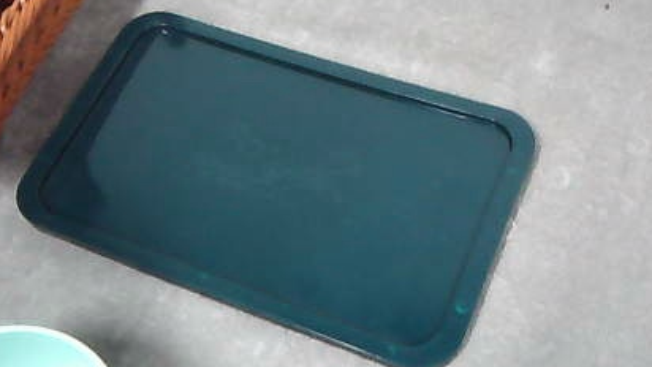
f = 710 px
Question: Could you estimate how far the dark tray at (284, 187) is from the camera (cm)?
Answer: ~40.8 centimeters.

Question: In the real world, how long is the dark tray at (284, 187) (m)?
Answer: ~0.275 meters.

